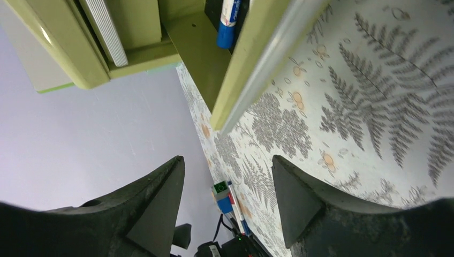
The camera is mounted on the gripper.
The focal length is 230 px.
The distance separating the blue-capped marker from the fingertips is 13.0 cm.
